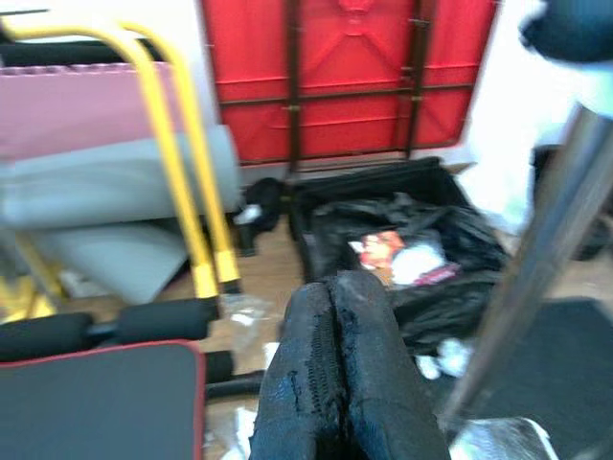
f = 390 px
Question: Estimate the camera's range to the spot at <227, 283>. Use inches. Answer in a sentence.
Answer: The spot at <227, 283> has a depth from the camera of 44.4 in.

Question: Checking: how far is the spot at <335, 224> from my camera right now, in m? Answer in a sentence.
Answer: The camera is separated from the spot at <335, 224> by 1.088 m.

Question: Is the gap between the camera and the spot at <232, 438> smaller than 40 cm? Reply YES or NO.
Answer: NO

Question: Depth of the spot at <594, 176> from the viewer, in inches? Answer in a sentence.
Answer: From the viewpoint of this photo, the spot at <594, 176> is 5.4 in away.

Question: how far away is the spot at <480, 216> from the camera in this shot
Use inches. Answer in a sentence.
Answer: The depth of the spot at <480, 216> is 41.1 in.

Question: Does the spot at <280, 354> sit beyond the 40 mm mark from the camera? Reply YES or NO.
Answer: YES

